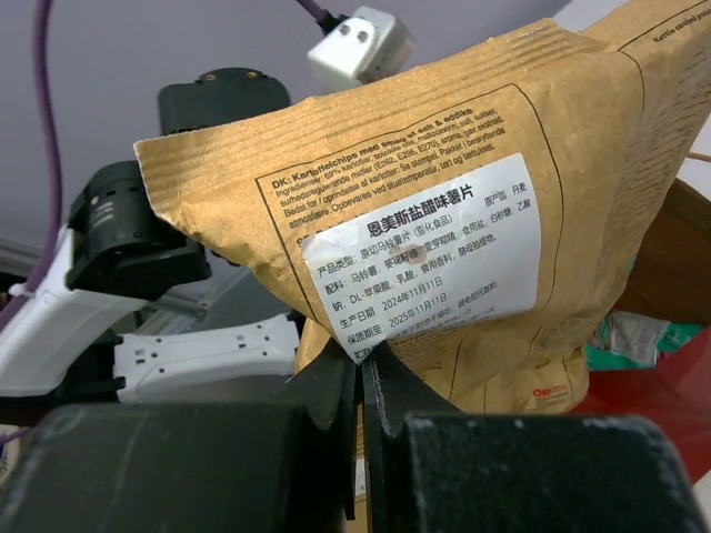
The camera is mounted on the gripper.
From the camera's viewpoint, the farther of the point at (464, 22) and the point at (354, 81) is the point at (464, 22).
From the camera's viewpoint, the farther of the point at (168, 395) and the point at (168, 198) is the point at (168, 395).
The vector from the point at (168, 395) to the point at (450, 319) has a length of 44 cm.
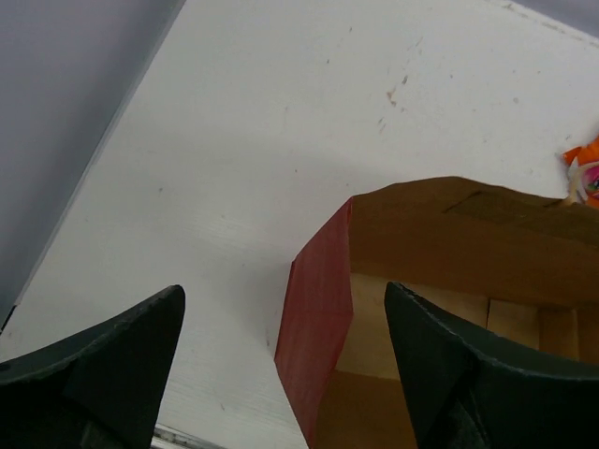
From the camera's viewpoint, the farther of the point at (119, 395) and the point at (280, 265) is the point at (280, 265).
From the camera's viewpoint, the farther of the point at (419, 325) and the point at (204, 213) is the point at (204, 213).
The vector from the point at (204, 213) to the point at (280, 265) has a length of 10 cm.
